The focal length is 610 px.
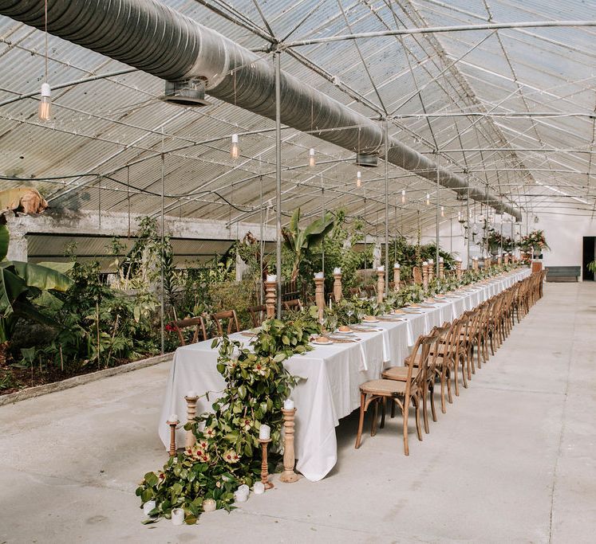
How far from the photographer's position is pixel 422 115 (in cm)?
959

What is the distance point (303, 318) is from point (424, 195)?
20166 millimetres

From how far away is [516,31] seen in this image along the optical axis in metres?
8.34

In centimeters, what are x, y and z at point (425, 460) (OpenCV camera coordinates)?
(83, 123, 398)

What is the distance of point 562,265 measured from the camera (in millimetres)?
28484

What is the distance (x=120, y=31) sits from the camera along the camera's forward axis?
404 cm

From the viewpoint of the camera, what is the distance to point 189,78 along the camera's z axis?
16.6ft

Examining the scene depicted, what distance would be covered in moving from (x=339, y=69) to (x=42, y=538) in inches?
321

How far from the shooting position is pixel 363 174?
1761cm

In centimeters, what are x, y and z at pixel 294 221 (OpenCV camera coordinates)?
(-5, -80, 980)

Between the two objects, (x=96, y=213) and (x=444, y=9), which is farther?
(x=96, y=213)

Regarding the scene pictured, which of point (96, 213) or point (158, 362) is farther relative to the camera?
point (96, 213)

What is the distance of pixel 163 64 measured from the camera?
4.68m

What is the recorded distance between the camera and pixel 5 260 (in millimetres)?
5762

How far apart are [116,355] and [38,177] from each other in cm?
340

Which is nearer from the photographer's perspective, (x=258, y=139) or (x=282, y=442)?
(x=282, y=442)

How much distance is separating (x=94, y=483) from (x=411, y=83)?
965 cm

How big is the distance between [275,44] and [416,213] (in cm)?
2157

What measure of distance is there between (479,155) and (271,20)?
13347 millimetres

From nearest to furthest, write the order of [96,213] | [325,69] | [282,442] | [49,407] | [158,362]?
[282,442]
[49,407]
[158,362]
[325,69]
[96,213]

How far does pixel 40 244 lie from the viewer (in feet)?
36.7

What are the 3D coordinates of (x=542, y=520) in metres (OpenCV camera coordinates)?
(1.22, 1.25, 3.07)

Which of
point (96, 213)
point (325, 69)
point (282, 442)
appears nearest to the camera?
point (282, 442)
